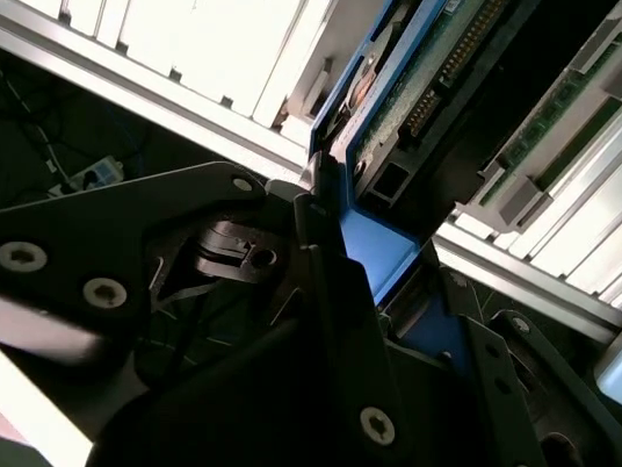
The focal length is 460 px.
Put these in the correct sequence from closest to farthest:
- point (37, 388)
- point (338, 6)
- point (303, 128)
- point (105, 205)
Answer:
point (37, 388) < point (105, 205) < point (338, 6) < point (303, 128)

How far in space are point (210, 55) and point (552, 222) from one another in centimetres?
29.6

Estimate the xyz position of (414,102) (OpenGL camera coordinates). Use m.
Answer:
(0.027, 0.034, -0.118)

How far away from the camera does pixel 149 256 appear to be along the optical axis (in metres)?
0.09

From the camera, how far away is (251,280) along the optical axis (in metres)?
0.11

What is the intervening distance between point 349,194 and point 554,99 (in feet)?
0.81

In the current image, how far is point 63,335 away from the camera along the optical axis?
0.208 feet

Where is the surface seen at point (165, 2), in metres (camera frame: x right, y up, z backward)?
(-0.096, 0.153, -0.305)

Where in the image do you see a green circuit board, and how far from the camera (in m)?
(407, 102), 0.123 m

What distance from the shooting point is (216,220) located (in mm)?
102

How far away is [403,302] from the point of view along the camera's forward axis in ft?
0.43

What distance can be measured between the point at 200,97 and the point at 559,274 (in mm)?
333

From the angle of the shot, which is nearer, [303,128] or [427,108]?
[427,108]

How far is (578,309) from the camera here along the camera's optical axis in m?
0.42

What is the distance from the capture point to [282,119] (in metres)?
0.34

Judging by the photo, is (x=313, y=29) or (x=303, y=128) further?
(x=303, y=128)

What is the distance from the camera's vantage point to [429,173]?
0.393 feet

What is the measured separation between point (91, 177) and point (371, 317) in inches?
53.28
